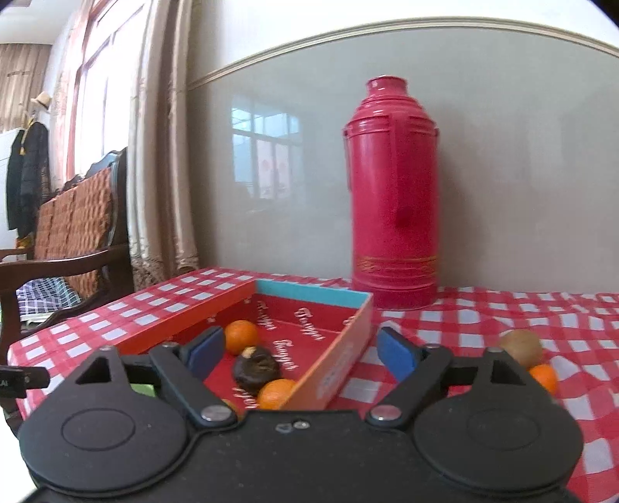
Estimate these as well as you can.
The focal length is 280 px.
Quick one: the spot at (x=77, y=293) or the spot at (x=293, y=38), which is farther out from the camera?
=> spot at (x=77, y=293)
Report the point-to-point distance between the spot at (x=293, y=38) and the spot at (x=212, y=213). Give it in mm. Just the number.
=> 510
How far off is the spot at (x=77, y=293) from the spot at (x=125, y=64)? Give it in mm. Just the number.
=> 1155
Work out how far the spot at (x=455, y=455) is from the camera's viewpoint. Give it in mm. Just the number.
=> 39
